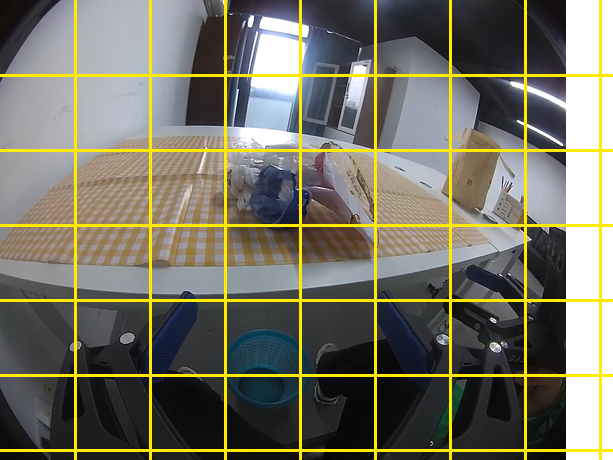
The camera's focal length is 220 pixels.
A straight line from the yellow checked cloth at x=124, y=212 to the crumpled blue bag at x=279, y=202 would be 24.0 centimeters long.
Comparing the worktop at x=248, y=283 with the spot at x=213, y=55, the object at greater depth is the spot at x=213, y=55.
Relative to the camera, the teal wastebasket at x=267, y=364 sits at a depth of 76.4 centimeters.
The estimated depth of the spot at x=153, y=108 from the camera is 105.3 centimeters.
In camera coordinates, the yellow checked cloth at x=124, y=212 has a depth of 26.3 centimeters.
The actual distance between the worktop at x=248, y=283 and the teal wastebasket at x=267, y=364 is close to 73.6 centimeters.
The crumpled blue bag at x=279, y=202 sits 28.5 centimeters from the camera.
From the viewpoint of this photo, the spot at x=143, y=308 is 17.4 centimeters away.
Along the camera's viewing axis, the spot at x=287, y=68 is 300.4 centimeters out.
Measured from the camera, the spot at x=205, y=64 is 175.9 centimeters away.
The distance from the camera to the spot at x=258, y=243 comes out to 26.5 centimeters.
